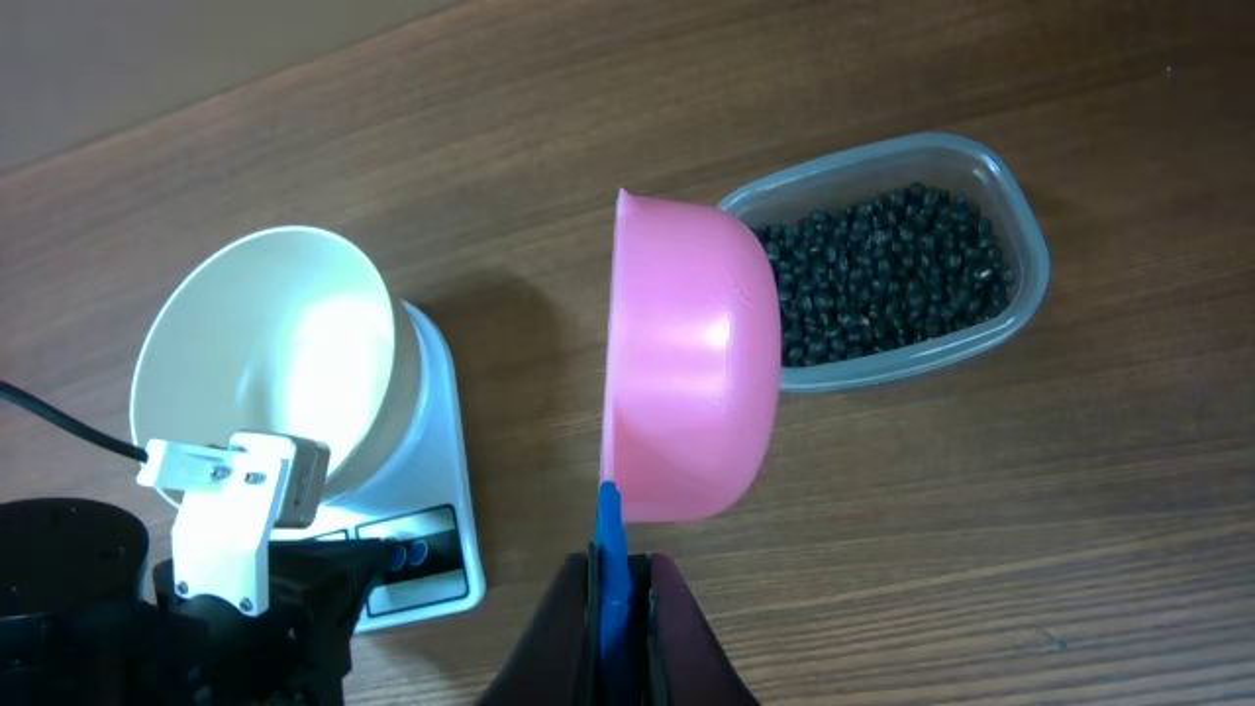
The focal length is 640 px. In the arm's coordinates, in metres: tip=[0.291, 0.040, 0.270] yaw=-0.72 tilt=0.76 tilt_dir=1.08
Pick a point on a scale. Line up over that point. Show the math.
Scale: pixel (406, 506)
Spot straight below the gripper: (725, 563)
Error right in the picture ≈ -0.191 m
Error up in the picture ≈ 0.030 m
Picture right, in the arm's axes = (cos(yaw), sin(yaw)) = (cos(-0.72), sin(-0.72)) = (0.752, -0.659)
Picture up, in the arm's axes = (-sin(yaw), cos(yaw)) = (0.659, 0.752)
Move = error right * picture right + error up * picture up = -0.191 * (0.752, -0.659) + 0.030 * (0.659, 0.752) = (-0.124, 0.148) m
Target = tip + move = (0.291, 0.040) + (-0.124, 0.148) = (0.167, 0.188) m
Length of the move = sqrt((-0.124)^2 + 0.148^2) = 0.193 m
Lined up to begin with (within 0.02 m)? 0.193 >= 0.02, so no
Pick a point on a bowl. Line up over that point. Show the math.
Bowl: pixel (944, 159)
Spot straight below the gripper: (725, 563)
Error right in the picture ≈ 0.125 m
Error up in the picture ≈ 0.203 m
Picture right, in the arm's axes = (cos(yaw), sin(yaw)) = (cos(-0.72), sin(-0.72)) = (0.752, -0.659)
Picture up, in the arm's axes = (-sin(yaw), cos(yaw)) = (0.659, 0.752)
Move = error right * picture right + error up * picture up = 0.125 * (0.752, -0.659) + 0.203 * (0.659, 0.752) = (0.228, 0.070) m
Target = tip + move = (0.291, 0.040) + (0.228, 0.070) = (0.519, 0.110) m
Length of the move = sqrt(0.228^2 + 0.070^2) = 0.239 m
Lined up to begin with (within 0.02 m)? 0.239 >= 0.02, so no
